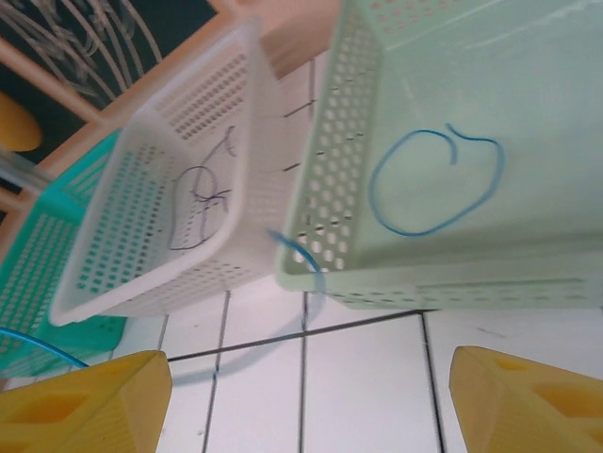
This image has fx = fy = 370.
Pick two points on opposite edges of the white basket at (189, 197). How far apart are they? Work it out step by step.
True span ≈ 33.7 cm
Edge pixels: (151, 314), (257, 29)
Apparent span = sqrt((257 - 151)^2 + (314 - 29)^2) = 304 px
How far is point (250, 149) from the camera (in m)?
0.307
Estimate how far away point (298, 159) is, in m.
0.431
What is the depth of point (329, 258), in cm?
28.2
